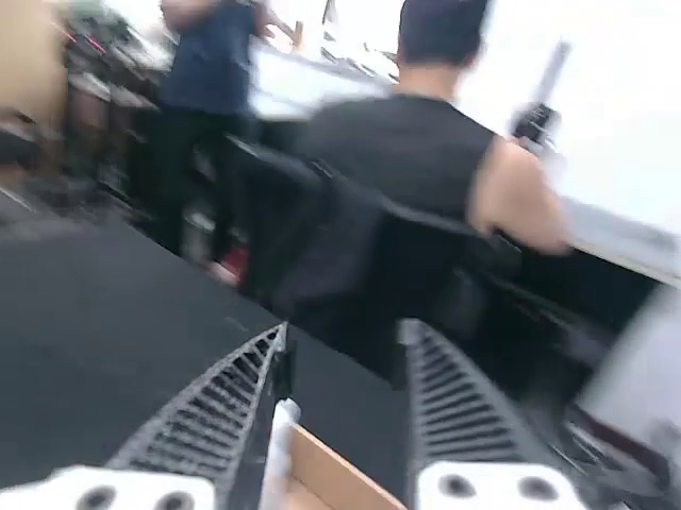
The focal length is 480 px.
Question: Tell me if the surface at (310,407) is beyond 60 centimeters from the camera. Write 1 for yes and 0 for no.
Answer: 0

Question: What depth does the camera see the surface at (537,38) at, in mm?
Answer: 1569 millimeters

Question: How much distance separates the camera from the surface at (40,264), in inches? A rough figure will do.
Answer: 24 inches

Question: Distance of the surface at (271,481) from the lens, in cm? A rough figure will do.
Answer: 41 centimeters

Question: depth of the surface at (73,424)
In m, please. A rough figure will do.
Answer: 0.42 meters

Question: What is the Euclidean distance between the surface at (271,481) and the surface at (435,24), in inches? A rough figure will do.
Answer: 26 inches

